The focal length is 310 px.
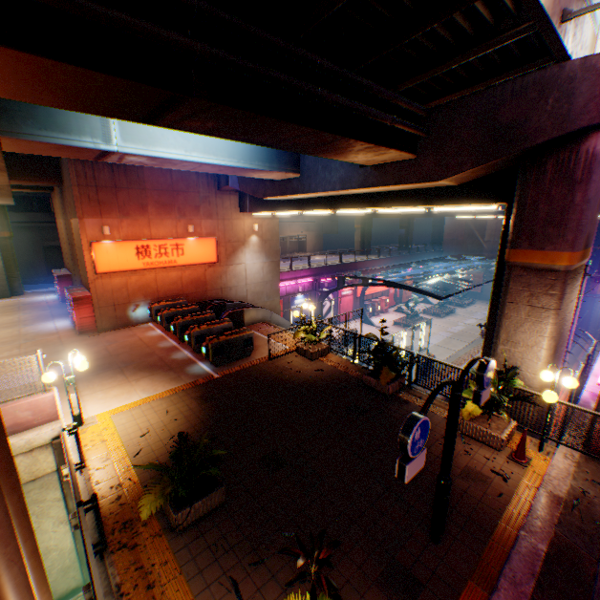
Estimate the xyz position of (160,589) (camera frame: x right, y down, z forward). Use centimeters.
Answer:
(-223, 462, 485)

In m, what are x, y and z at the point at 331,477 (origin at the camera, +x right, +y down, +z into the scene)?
(0.71, 4.07, 7.02)

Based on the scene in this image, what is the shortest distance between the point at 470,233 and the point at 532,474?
47623 millimetres

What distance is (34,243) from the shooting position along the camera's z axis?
32.4 meters

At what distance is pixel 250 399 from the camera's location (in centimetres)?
1005

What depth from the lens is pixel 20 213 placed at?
31.1 meters

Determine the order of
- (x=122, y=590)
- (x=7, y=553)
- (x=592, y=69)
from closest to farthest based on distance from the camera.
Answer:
(x=7, y=553) < (x=122, y=590) < (x=592, y=69)

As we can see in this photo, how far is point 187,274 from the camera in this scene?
18788 millimetres

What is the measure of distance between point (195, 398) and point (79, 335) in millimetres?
9737

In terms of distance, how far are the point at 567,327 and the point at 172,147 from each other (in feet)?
45.7

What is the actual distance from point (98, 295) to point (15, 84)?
13323mm

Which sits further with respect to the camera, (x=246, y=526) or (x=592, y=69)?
(x=592, y=69)

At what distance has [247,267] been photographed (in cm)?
2156

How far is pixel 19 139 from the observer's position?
7.56 m

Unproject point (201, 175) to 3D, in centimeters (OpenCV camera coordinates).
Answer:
(-590, -743, 1820)

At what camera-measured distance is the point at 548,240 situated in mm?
7933

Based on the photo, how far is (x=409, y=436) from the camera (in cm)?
387

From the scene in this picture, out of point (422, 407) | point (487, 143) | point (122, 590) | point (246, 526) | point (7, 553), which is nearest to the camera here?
point (7, 553)

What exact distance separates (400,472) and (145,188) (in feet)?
58.0

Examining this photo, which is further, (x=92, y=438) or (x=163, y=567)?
(x=92, y=438)

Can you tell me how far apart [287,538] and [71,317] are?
18.5m

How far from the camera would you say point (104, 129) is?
28.3 ft

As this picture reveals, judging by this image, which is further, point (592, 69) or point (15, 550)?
point (592, 69)
